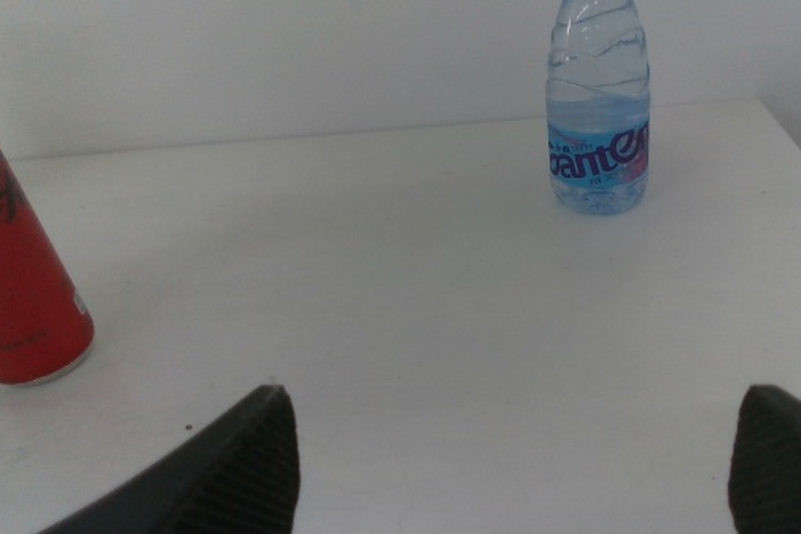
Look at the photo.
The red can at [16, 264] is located 32.8 cm from the end effector's fingertips.
